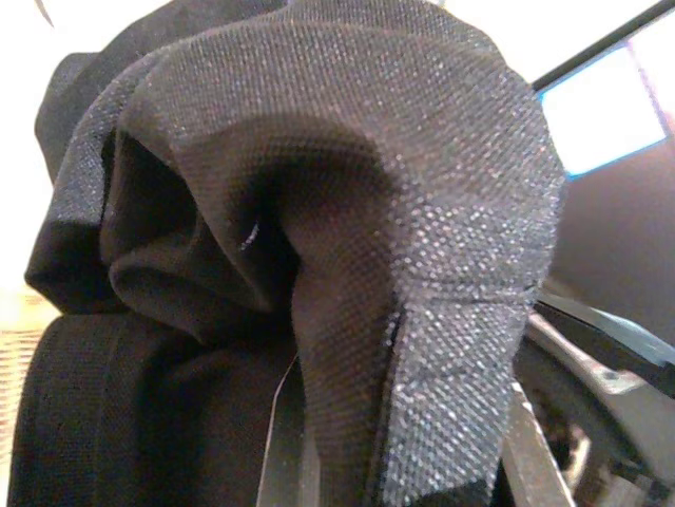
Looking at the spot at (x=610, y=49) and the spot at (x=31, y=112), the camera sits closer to the spot at (x=610, y=49).
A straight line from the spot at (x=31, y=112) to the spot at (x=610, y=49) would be 13.1 in long.
